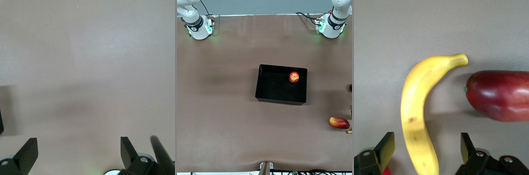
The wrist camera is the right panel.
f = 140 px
Before approaching the banana at (x=415, y=116), the arm must first move 0.018 m to the left and 0.023 m up.
Relative to the camera, the banana at (x=415, y=116) sits at a depth of 0.188 m.
